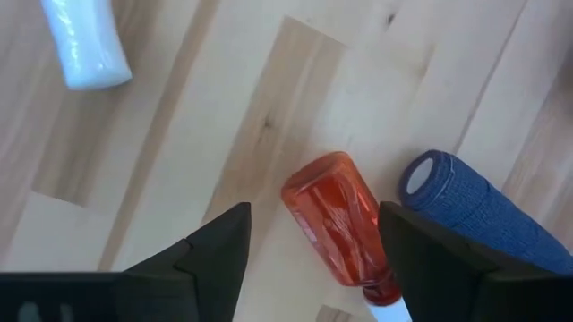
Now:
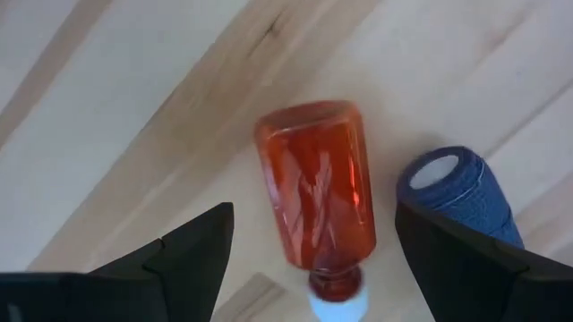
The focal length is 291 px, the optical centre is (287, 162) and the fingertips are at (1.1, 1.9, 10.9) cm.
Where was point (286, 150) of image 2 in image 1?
[308, 202]
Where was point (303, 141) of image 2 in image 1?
[317, 192]
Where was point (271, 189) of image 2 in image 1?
[308, 232]
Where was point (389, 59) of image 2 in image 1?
[354, 111]
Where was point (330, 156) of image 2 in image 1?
[341, 194]
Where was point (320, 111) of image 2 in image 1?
[320, 166]
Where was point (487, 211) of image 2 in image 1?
[469, 190]
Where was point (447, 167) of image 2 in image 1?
[427, 169]
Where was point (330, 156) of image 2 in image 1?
[342, 194]
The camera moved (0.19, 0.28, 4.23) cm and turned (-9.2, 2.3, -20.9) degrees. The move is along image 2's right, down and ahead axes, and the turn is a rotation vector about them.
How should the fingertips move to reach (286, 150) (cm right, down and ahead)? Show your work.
In image 1: (308, 202)
Lens distortion: small
Without the rotation = (308, 202) rotated by (9.2, -2.3, 20.9) degrees = (289, 159)
Shift in y = 159 - 150 = 9 px, too small to triangulate
Depth ≈ 10.5 cm
Right of the camera = (x - centre x) × depth / focal length = (286 - 287) × 10.5 / 291 = 0.0 cm
Down from the camera = (y - centre y) × depth / focal length = (150 - 162) × 10.5 / 291 = -0.4 cm
Offset = (right, down, depth) - fingertips = (0.0, -0.4, 10.5) - (1.1, 1.9, 10.9) = (-1.1, -2.3, -0.4) cm
Would closing now pinch that exact spot? no
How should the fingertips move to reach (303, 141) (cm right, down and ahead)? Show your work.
In image 1: (317, 192)
Lens distortion: small, but the point shifts too little to triangulate reliably
Depth ≈ 10.4 cm
Right of the camera = (x - centre x) × depth / focal length = (303 - 287) × 10.4 / 291 = 0.6 cm
Down from the camera = (y - centre y) × depth / focal length = (141 - 162) × 10.4 / 291 = -0.8 cm
Offset = (right, down, depth) - fingertips = (0.6, -0.8, 10.4) - (1.1, 1.9, 10.9) = (-0.5, -2.7, -0.5) cm
Would closing now pinch that exact spot? no
